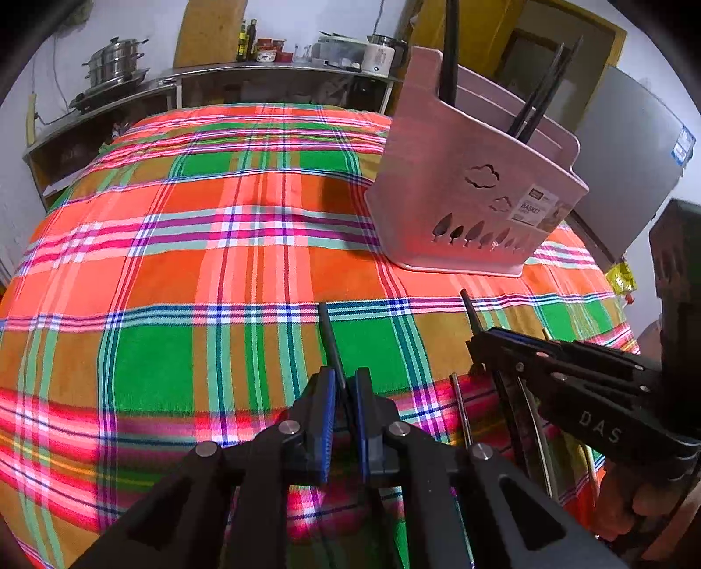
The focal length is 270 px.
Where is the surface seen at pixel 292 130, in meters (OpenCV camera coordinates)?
(-0.063, -0.203, 0.259)

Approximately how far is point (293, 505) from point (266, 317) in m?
0.091

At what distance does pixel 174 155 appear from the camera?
0.196m

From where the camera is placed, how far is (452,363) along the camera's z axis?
0.144 meters

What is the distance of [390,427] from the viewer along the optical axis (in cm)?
7.9

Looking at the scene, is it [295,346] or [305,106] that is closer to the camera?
[295,346]

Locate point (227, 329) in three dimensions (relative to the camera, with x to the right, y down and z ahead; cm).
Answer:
(-5.9, 1.2, 12.3)

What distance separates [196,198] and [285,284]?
0.107m

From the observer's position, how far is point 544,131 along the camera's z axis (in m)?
0.154

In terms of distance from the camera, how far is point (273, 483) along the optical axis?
0.056 meters

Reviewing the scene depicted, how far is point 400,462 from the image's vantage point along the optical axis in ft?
0.225

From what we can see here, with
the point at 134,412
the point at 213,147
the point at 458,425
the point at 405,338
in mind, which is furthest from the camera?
the point at 213,147

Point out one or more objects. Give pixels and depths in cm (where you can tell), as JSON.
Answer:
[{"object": "steel counter", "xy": [219, 67]}, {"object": "plaid tablecloth", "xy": [218, 262], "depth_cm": 14.1}, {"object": "black chopstick", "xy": [329, 337], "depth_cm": 13.4}, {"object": "grey fridge", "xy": [635, 153]}]

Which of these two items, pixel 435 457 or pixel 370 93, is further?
pixel 370 93

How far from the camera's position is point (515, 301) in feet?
0.614

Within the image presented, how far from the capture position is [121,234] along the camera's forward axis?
0.439ft

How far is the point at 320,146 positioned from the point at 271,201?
110 millimetres

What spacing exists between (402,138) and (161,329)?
184 mm
